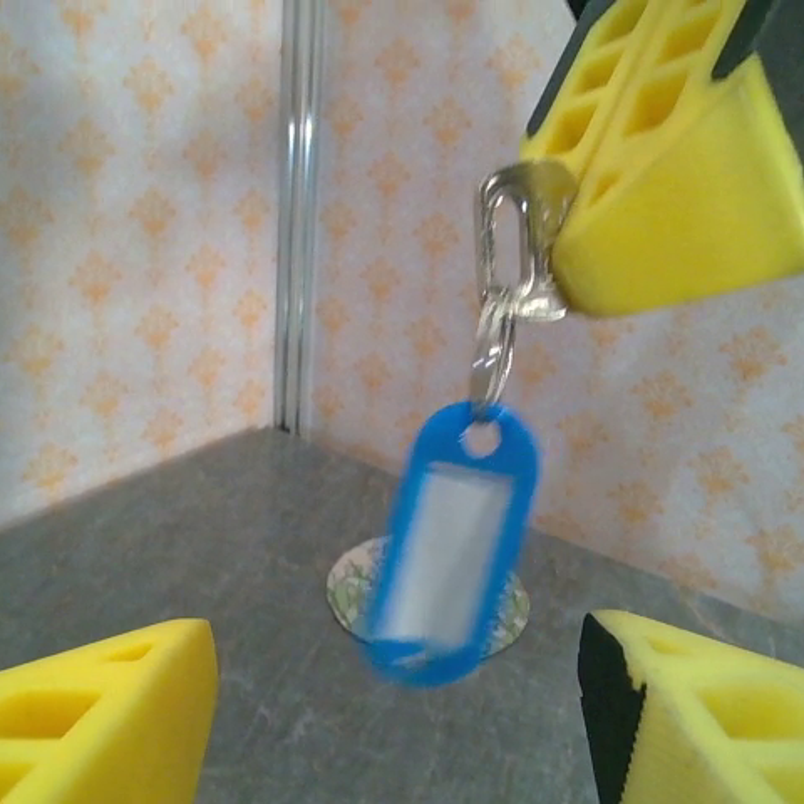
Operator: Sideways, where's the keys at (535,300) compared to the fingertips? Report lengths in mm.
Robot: Right: 22 millimeters
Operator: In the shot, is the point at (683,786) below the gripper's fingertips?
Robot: Yes
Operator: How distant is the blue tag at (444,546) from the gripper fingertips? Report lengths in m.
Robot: Around 0.019 meters
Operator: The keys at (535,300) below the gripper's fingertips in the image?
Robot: No
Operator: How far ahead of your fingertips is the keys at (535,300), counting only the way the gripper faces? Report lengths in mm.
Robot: Around 35 millimeters
